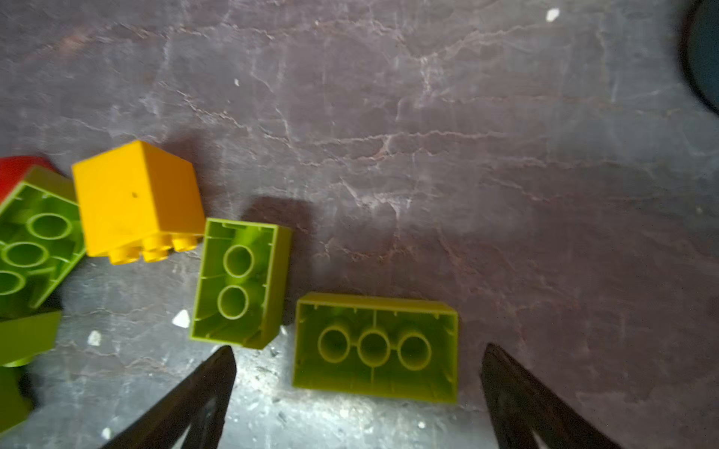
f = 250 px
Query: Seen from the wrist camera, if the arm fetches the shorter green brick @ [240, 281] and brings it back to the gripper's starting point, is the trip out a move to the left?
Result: Yes.
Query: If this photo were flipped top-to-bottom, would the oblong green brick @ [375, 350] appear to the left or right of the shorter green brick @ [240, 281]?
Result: Right.
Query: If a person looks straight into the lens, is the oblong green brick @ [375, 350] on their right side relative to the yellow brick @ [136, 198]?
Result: No.
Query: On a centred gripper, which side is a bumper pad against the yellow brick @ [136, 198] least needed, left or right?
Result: Right.
